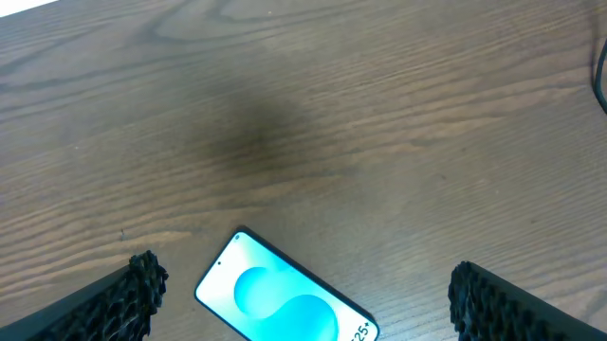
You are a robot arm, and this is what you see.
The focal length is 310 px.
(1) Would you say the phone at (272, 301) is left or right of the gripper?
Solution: left
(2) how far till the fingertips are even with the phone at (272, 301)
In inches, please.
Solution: around 4.9 in
